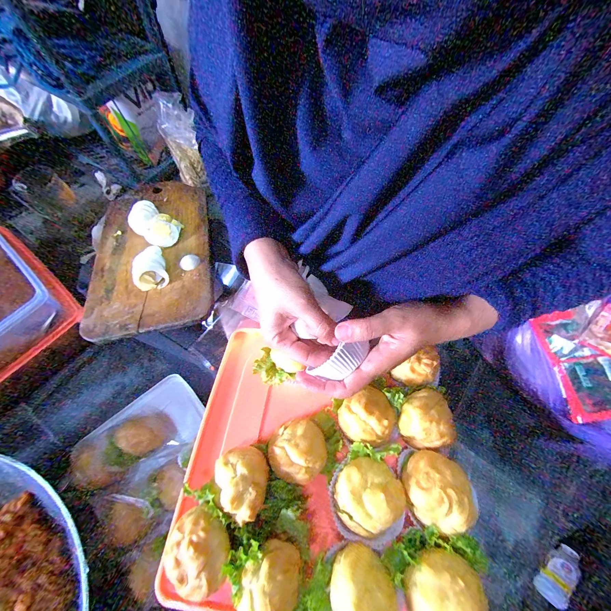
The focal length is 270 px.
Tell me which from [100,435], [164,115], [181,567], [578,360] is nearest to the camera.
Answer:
[181,567]

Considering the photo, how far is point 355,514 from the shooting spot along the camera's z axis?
24.9 centimetres

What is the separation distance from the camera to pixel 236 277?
1.392 ft

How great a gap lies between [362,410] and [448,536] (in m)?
0.128

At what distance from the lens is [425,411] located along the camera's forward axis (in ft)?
0.949

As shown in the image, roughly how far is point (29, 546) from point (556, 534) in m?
0.728

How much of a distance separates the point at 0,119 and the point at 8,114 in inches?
0.71

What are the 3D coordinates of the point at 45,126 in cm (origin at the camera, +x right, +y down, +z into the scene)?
(-57.6, -39.6, 58.9)

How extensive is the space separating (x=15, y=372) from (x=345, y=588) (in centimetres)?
53.1

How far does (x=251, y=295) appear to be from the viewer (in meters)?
0.405

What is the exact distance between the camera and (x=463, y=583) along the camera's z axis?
0.725 ft

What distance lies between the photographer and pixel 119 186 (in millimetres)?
636

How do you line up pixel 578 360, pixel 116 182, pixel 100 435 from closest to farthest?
pixel 578 360, pixel 100 435, pixel 116 182

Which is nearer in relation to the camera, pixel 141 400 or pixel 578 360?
pixel 578 360

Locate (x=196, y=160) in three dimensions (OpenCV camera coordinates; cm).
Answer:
(-23.8, -31.6, 57.9)

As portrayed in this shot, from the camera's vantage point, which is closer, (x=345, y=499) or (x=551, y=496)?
(x=345, y=499)

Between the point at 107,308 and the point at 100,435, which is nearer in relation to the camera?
the point at 107,308

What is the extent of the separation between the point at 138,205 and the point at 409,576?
585 millimetres

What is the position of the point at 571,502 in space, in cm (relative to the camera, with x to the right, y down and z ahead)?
(39.2, 29.0, 39.1)

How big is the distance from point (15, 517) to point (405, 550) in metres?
0.475

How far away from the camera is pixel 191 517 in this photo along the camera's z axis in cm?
24.4

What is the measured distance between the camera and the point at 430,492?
9.93 inches

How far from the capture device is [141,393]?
474 mm
